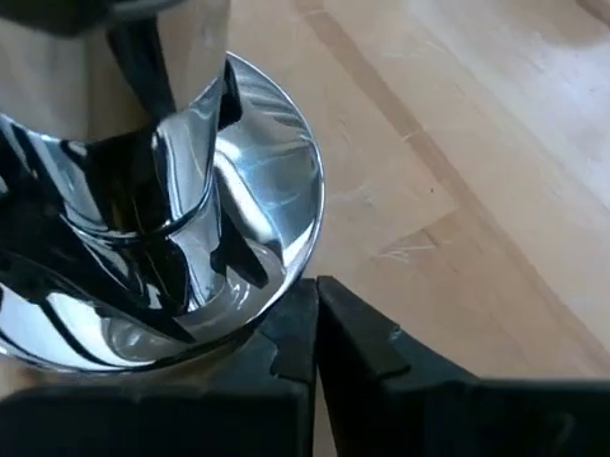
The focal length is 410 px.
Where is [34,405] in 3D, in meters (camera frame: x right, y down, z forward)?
(-0.023, 0.015, 0.033)

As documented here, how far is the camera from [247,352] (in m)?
0.066

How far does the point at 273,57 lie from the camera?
6.51 inches

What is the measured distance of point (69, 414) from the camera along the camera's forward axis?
0.110 ft

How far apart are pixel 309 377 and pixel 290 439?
0.079 feet

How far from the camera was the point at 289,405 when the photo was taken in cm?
3.5

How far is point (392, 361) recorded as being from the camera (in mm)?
64

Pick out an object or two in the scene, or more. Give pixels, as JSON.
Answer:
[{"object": "chrome socket", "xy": [116, 217]}]

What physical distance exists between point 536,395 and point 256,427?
0.079ft

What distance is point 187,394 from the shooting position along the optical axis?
34 millimetres

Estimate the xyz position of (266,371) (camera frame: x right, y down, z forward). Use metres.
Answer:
(-0.006, 0.021, 0.060)

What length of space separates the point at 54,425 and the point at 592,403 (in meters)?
0.046

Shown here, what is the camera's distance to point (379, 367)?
0.063 m

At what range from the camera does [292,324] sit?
0.249 ft
